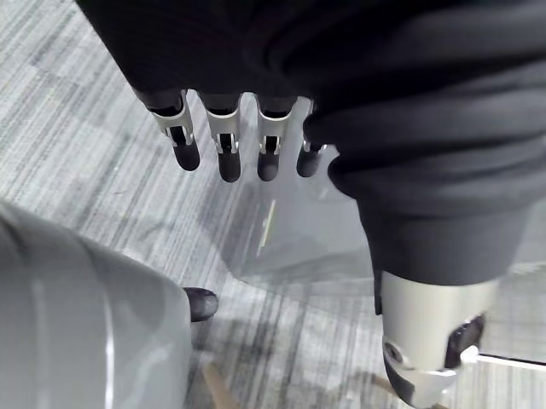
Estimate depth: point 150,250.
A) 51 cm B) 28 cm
A)
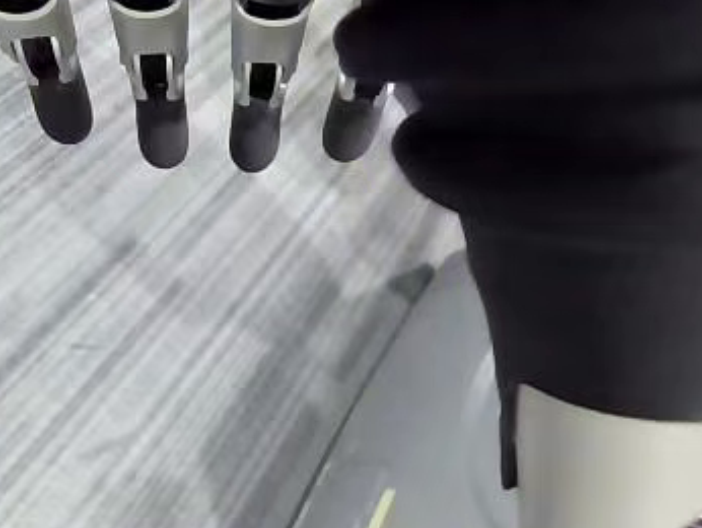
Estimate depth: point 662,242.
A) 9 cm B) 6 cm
B)
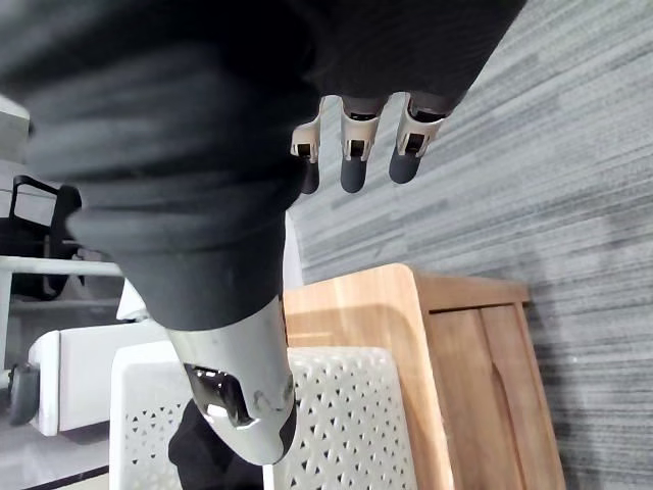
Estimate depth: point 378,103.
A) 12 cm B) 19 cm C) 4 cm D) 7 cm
A)
